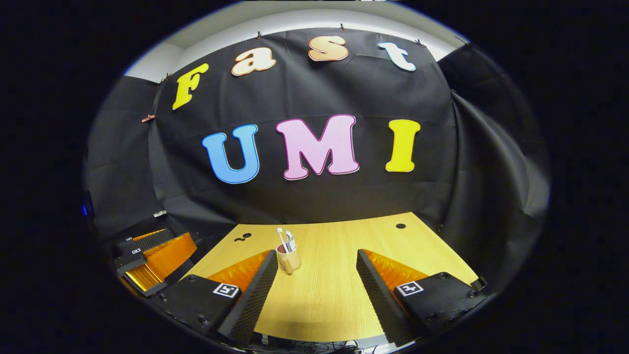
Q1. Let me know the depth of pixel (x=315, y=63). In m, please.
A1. 0.53 m, roughly.

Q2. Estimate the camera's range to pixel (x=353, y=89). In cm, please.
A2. It's roughly 59 cm from the lens.

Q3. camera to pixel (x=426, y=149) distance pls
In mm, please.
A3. About 670 mm from the camera.

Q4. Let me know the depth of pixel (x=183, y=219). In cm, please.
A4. About 74 cm.

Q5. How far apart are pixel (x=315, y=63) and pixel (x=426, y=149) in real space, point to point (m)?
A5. approx 0.74 m

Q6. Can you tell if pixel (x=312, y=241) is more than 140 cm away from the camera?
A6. no

